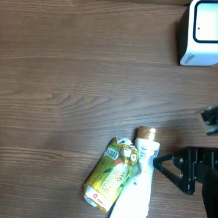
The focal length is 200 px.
the pouch at pixel column 111, row 172 how wide
(a) 6.7 cm
(b) 1.7 cm
(c) 0.9 cm
(d) 3.4 cm
(a)
Please, the length of the pouch at pixel column 111, row 172?
(a) 13.3 cm
(b) 20.3 cm
(a)
Distance of the pouch at pixel column 111, row 172 from the lens?
(a) 36.6 cm
(b) 75.6 cm
(a)
distance camera the scanner at pixel column 208, row 30
(a) 39.9 cm
(b) 61.1 cm
(c) 143.5 cm
(d) 93.7 cm
(a)
